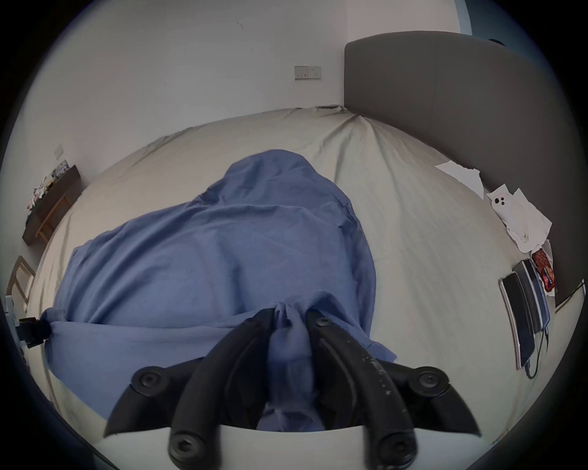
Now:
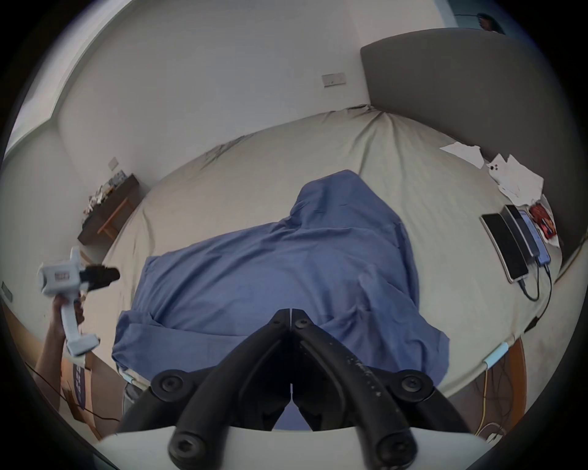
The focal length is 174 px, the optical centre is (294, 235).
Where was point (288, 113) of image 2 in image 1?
[247, 104]
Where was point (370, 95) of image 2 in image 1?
[345, 95]
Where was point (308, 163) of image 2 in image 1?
hidden
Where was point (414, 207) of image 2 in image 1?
[424, 274]
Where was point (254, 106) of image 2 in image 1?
[210, 93]
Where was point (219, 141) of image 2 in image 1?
[165, 132]
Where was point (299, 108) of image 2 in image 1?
[262, 100]
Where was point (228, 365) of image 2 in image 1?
on the gripper
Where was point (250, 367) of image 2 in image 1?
on the gripper
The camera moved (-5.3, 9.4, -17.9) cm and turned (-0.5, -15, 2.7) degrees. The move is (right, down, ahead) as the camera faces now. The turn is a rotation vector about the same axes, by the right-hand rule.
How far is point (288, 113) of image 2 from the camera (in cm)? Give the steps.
Same point in image 1: (247, 104)
Lens distortion: too large to triangulate
Depth ≈ 109.5 cm
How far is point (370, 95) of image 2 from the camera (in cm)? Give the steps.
Same point in image 1: (345, 95)
Lens distortion: too large to triangulate
Depth ≈ 94.8 cm
